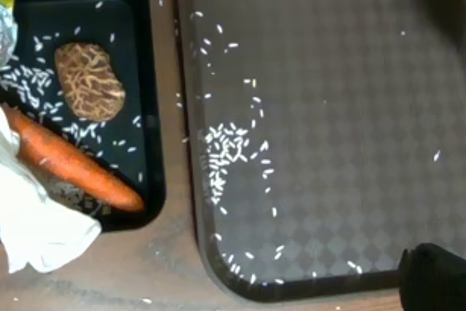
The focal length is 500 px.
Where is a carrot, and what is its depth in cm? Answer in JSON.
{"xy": [49, 152], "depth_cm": 33.8}
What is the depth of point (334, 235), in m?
0.368
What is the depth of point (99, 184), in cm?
34.2
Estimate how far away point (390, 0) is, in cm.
40.9
